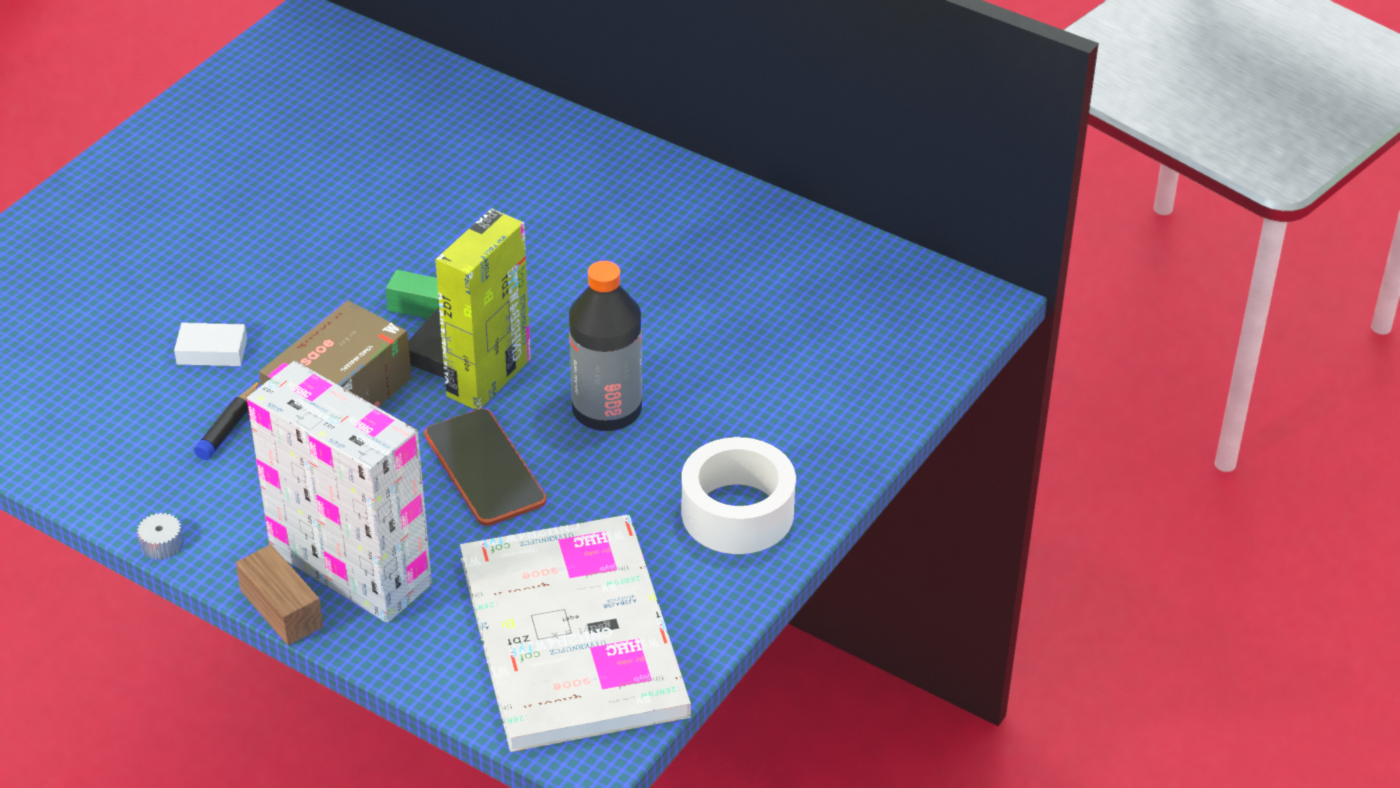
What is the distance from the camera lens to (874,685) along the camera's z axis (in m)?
3.23

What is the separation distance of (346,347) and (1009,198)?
0.69 metres

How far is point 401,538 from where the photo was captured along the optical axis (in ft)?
7.68

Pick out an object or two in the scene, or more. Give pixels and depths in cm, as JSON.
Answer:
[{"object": "phone", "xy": [485, 467], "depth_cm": 252.1}]

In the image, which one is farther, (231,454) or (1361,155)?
(1361,155)

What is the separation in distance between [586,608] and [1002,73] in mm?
676

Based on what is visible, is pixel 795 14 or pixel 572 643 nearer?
pixel 572 643

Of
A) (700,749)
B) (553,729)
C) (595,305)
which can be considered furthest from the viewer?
(700,749)

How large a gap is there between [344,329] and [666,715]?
21.44 inches

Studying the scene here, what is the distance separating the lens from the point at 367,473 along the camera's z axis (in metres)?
2.26

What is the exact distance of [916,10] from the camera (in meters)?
2.59

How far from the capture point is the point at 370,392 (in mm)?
2568

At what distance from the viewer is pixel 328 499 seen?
2324 mm

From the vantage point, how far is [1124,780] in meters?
3.13

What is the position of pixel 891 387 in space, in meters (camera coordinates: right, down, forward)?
(0.191, -0.006, 2.619)

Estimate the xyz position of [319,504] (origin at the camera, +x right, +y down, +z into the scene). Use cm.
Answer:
(-33.9, 9.8, 234.0)

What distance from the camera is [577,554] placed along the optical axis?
7.951 ft

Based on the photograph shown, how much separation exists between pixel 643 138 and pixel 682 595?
0.68 m
